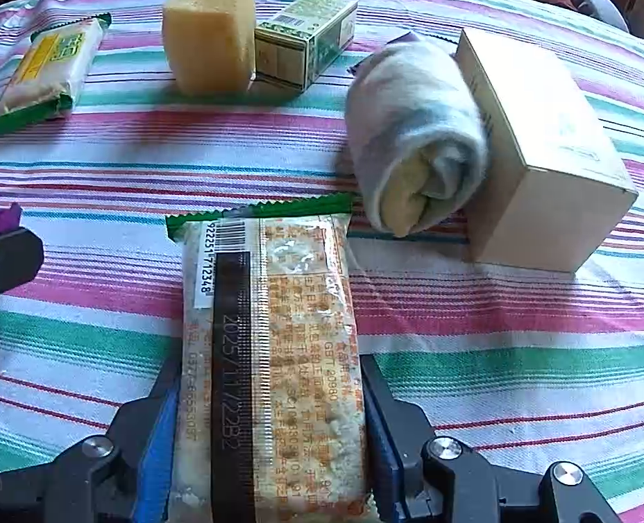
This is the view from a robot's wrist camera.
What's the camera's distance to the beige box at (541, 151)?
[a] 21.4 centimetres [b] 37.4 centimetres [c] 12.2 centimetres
[c] 12.2 centimetres
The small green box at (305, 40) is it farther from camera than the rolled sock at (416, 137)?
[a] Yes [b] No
[a] Yes
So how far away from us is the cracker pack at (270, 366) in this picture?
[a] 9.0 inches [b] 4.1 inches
[b] 4.1 inches
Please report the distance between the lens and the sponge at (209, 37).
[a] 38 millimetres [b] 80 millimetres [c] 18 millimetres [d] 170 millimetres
[d] 170 millimetres
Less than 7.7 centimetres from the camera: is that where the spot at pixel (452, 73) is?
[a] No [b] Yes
[a] No
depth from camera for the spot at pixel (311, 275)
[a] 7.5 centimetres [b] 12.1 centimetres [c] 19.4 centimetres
[b] 12.1 centimetres
